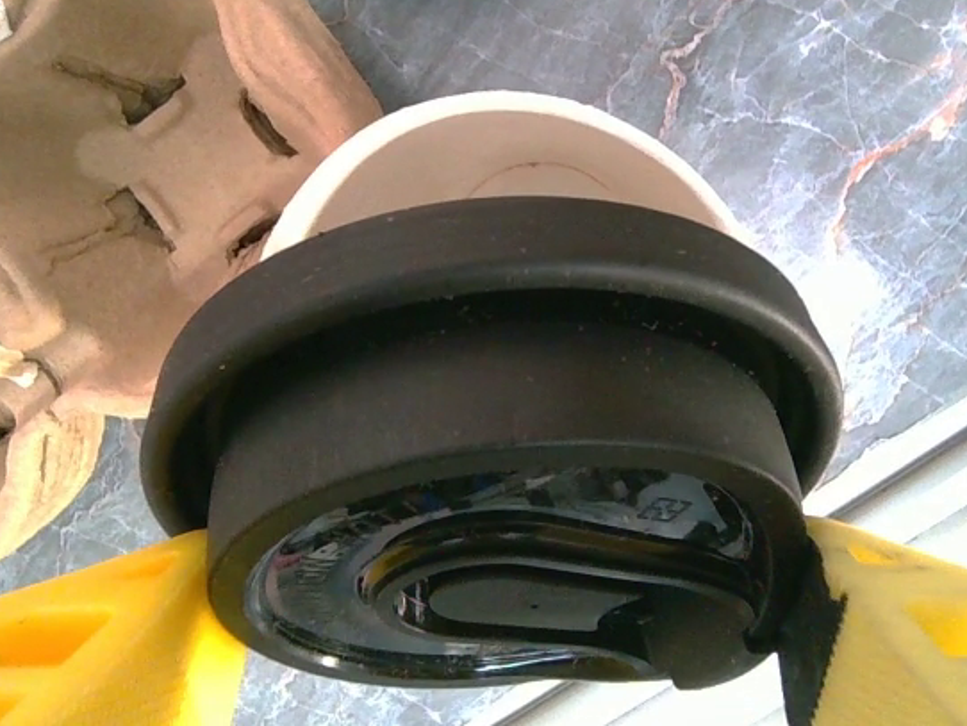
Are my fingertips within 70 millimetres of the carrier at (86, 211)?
no
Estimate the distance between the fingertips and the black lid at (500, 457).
The black lid at (500, 457) is 3.6 centimetres away.
